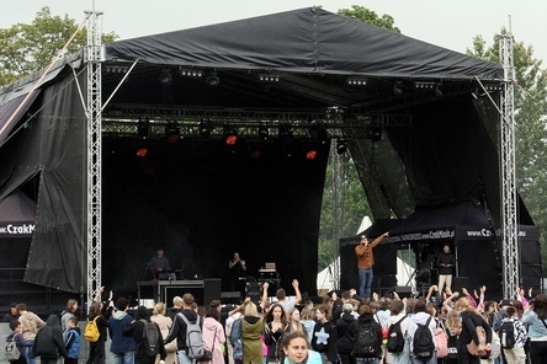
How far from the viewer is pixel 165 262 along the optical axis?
26286 millimetres

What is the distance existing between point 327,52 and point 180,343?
9.61 m

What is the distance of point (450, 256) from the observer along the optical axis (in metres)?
26.0

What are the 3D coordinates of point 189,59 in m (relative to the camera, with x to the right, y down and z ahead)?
(-1.51, -2.19, 22.67)

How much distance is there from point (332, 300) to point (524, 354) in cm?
341

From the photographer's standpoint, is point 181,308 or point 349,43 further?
point 349,43

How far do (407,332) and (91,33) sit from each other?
9661 millimetres

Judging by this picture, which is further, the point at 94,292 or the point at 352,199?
the point at 352,199

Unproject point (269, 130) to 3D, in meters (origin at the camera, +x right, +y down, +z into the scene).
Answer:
(-0.11, -1.28, 31.70)

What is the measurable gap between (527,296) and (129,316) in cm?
961

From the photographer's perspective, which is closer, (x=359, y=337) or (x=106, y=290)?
(x=359, y=337)

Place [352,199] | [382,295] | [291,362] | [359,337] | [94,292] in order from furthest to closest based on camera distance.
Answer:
[352,199], [382,295], [94,292], [359,337], [291,362]

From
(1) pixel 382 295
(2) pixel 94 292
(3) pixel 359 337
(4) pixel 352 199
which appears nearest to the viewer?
(3) pixel 359 337

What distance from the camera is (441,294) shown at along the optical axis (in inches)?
948

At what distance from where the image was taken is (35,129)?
84.8ft

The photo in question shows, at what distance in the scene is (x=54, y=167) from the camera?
24116 millimetres

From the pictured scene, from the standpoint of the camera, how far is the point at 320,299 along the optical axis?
2915 cm

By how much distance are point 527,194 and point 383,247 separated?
27379 mm

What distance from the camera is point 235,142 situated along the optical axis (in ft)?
97.0

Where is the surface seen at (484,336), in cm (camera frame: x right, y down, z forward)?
(267, 195, 1605)

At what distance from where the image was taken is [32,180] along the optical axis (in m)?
25.6

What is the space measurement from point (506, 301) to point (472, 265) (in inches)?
277

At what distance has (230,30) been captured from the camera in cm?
2307
